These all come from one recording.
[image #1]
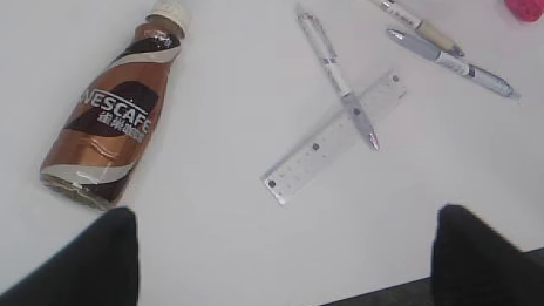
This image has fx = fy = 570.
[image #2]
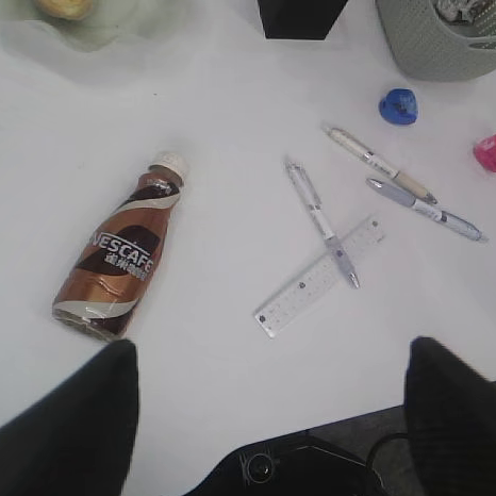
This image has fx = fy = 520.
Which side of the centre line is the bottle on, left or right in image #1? left
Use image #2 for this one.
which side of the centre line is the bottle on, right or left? left
